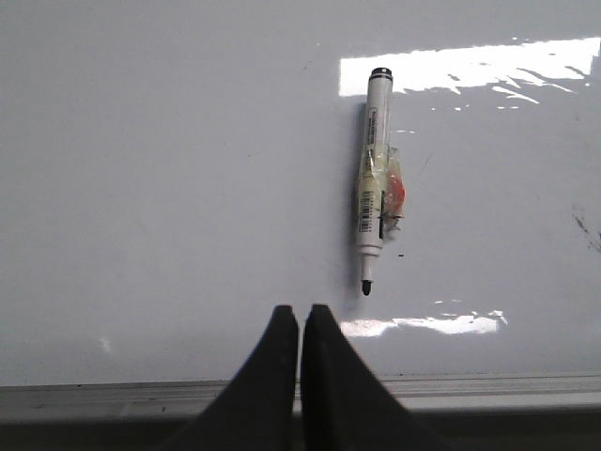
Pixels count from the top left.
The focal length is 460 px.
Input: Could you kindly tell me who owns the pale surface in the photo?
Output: I can't tell from a photo.
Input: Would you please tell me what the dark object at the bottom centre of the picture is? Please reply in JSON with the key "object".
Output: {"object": "gripper jaws"}
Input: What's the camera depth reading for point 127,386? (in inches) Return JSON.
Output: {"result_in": 10.0}
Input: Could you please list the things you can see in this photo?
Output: I can see a white pen or marker with a dark tip, a small red and clear item behind it, a pale surface with a strip along its bottom edge, and dark gripper jaws.
